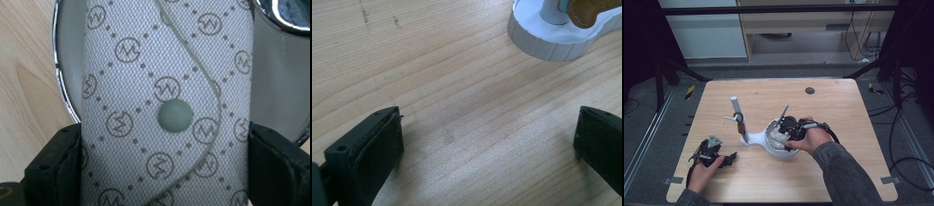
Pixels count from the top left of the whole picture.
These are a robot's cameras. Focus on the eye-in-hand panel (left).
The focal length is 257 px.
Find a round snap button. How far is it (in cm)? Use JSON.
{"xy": [166, 108], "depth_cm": 8.1}
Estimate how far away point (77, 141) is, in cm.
8.4
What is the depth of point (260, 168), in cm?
8.1
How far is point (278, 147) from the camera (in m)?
0.08
